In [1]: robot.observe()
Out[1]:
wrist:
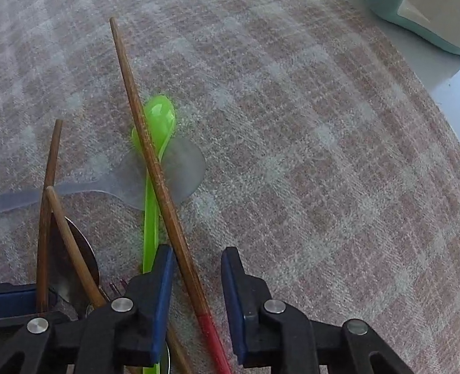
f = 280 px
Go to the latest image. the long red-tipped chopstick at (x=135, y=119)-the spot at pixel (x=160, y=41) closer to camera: The long red-tipped chopstick at (x=135, y=119)
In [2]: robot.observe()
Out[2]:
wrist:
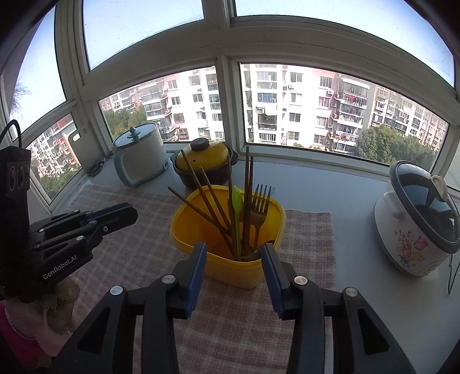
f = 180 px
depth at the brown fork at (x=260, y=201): 25 cm
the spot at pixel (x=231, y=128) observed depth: 51 cm
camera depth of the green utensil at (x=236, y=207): 25 cm
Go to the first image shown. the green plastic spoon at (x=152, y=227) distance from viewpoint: 13 cm
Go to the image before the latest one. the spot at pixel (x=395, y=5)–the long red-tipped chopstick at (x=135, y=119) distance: 19 cm
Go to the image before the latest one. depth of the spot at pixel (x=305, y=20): 17 cm
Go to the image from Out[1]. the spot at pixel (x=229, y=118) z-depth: 15 cm
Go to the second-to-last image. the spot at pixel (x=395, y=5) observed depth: 14 cm
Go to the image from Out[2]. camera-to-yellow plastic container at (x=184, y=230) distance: 25 cm
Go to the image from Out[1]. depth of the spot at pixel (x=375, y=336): 7 cm
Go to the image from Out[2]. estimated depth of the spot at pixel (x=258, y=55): 34 cm
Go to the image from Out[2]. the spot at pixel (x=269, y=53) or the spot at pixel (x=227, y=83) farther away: The spot at pixel (x=227, y=83)
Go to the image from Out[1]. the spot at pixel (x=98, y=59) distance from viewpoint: 15 cm
